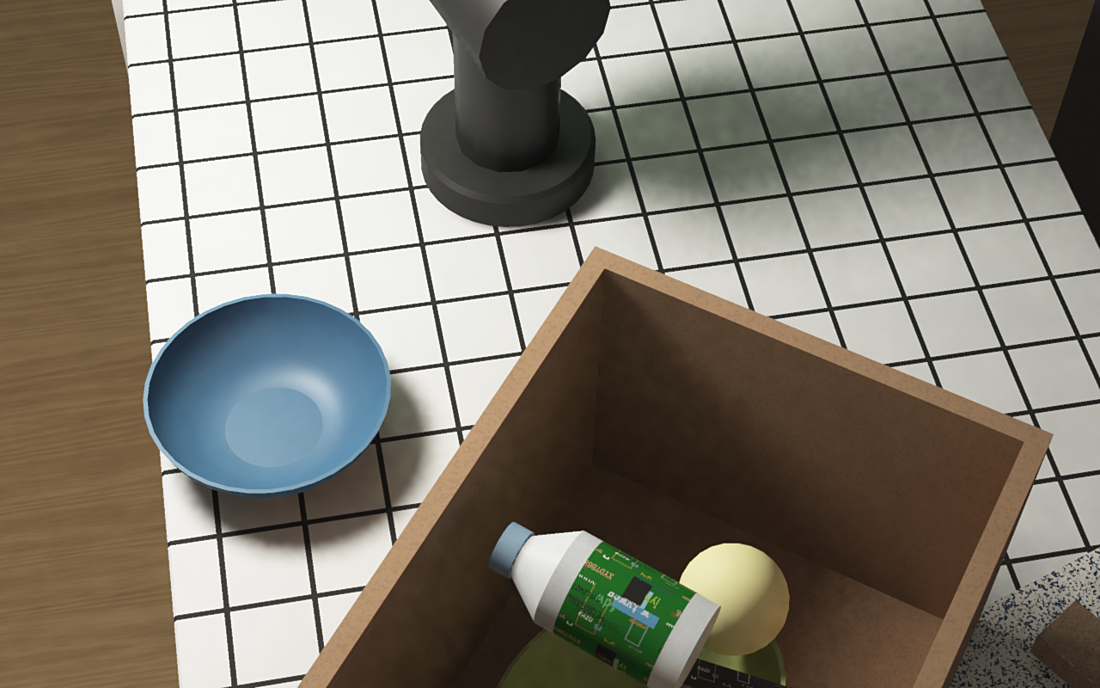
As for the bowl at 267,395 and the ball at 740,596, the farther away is the bowl.
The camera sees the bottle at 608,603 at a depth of 3 ft.
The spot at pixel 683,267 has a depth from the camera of 5 ft.
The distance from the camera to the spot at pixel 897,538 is 4 ft.
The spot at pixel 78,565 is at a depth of 7 ft.
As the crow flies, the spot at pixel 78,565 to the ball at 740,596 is 4 ft.
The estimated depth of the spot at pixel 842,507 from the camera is 4 ft.
